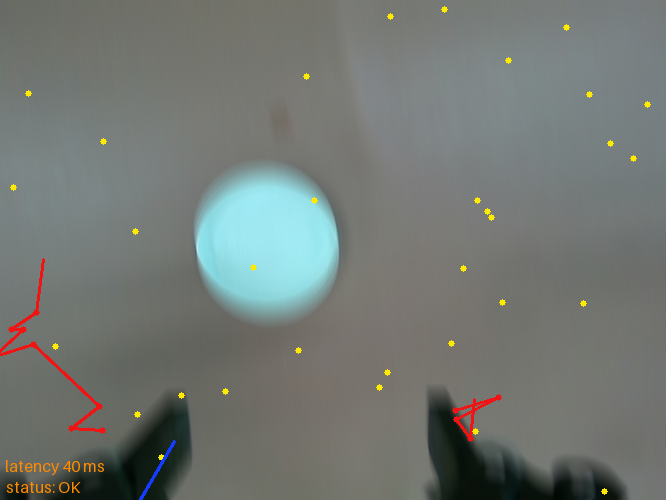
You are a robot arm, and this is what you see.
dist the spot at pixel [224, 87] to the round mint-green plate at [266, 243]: 8.0 in
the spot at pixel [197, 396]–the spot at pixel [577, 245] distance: 22.5 in
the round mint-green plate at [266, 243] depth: 21.1 in
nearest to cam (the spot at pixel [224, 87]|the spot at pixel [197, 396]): the spot at pixel [224, 87]
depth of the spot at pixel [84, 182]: 20.4 in
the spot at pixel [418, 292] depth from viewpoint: 21.8 in
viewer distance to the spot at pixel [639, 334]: 22.4 in
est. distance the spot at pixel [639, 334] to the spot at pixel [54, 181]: 32.5 in
